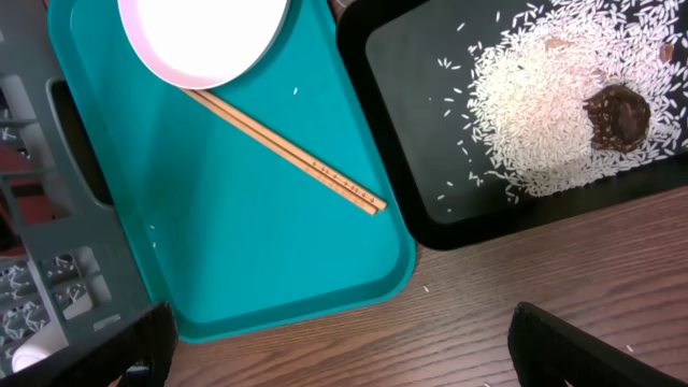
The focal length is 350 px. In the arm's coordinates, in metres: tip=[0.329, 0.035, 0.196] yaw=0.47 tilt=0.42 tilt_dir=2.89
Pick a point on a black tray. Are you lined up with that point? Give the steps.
Black tray: pixel (416, 139)
Going straight down, the gripper lands at: (421, 198)
Offset right in the picture: about -0.005 m
Offset up in the picture: about 0.047 m
Picture right, in the arm's axes = (cos(yaw), sin(yaw)) = (cos(0.47), sin(0.47)) = (0.892, 0.453)
Picture up, in the arm's axes = (-sin(yaw), cos(yaw)) = (-0.453, 0.892)
Move = offset right * picture right + offset up * picture up = -0.005 * (0.892, 0.453) + 0.047 * (-0.453, 0.892) = (-0.026, 0.040) m
New position = tip + move = (0.329, 0.035) + (-0.026, 0.040) = (0.303, 0.075) m
Length of the move = sqrt((-0.026)^2 + 0.040^2) = 0.048 m
Lined up (within 0.02 m)? 0.048 >= 0.02, so no
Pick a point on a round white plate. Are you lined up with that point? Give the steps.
Round white plate: pixel (199, 39)
Going straight down, the gripper lands at: (421, 198)
Offset right in the picture: about -0.209 m
Offset up in the picture: about 0.140 m
Picture right, in the arm's axes = (cos(yaw), sin(yaw)) = (cos(0.47), sin(0.47)) = (0.892, 0.453)
Picture up, in the arm's axes = (-sin(yaw), cos(yaw)) = (-0.453, 0.892)
Move = offset right * picture right + offset up * picture up = -0.209 * (0.892, 0.453) + 0.140 * (-0.453, 0.892) = (-0.250, 0.030) m
New position = tip + move = (0.329, 0.035) + (-0.250, 0.030) = (0.079, 0.065) m
Length of the move = sqrt((-0.250)^2 + 0.030^2) = 0.252 m
Lined up (within 0.02 m)? 0.252 >= 0.02, so no
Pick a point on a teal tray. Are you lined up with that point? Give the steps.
Teal tray: pixel (271, 256)
Going straight down, the gripper lands at: (421, 198)
Offset right in the picture: about -0.141 m
Offset up in the picture: about -0.066 m
Picture right, in the arm's axes = (cos(yaw), sin(yaw)) = (cos(0.47), sin(0.47)) = (0.892, 0.453)
Picture up, in the arm's axes = (-sin(yaw), cos(yaw)) = (-0.453, 0.892)
Move = offset right * picture right + offset up * picture up = -0.141 * (0.892, 0.453) + (-0.066) * (-0.453, 0.892) = (-0.096, -0.123) m
New position = tip + move = (0.329, 0.035) + (-0.096, -0.123) = (0.233, -0.088) m
Length of the move = sqrt((-0.096)^2 + (-0.123)^2) = 0.156 m
Lined up (within 0.02 m)? 0.156 >= 0.02, so no
